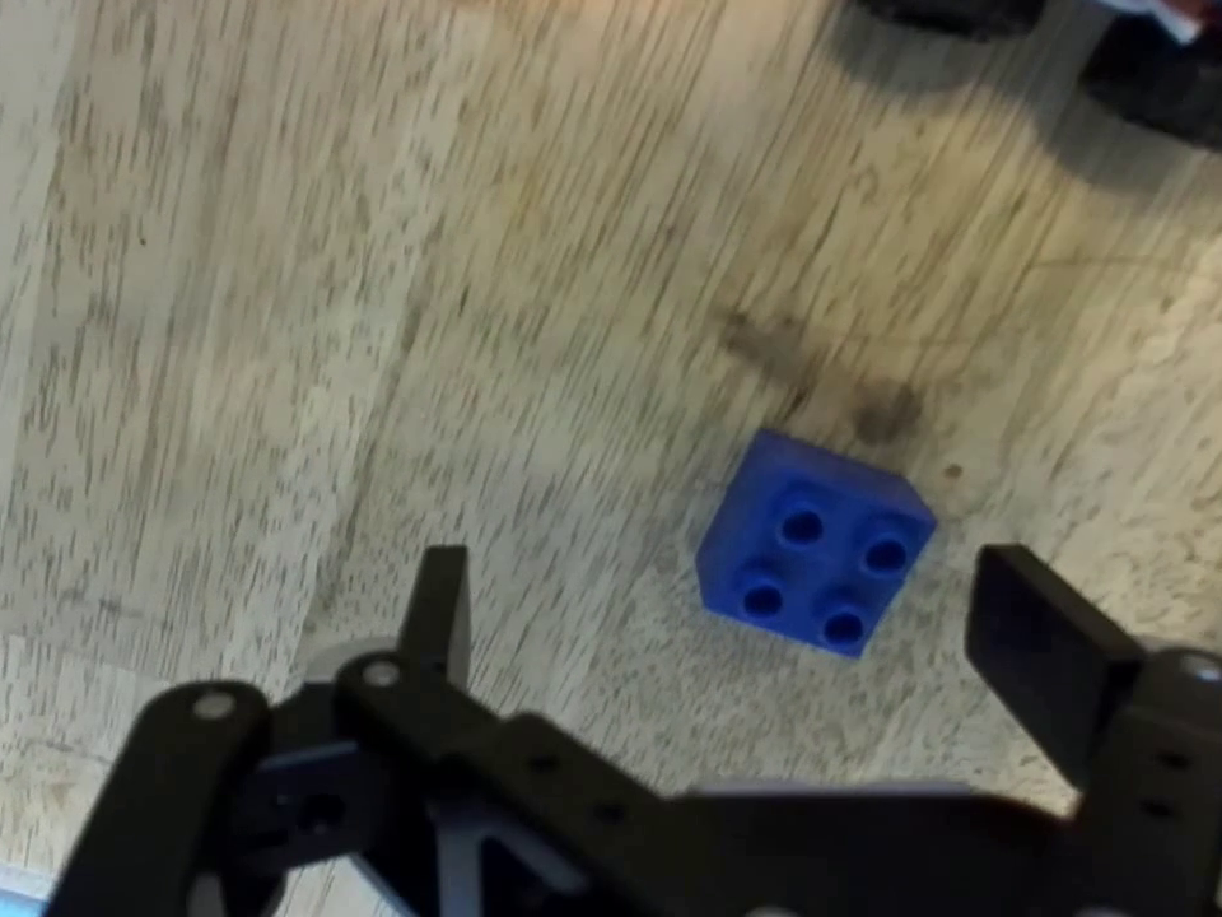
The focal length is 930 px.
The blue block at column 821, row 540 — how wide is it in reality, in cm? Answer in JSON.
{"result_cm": 3.6}
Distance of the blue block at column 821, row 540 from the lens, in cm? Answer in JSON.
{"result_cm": 16.2}
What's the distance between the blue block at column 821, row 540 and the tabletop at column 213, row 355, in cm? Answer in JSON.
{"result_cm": 11.7}
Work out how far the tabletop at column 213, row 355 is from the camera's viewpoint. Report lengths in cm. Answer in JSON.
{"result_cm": 17.7}
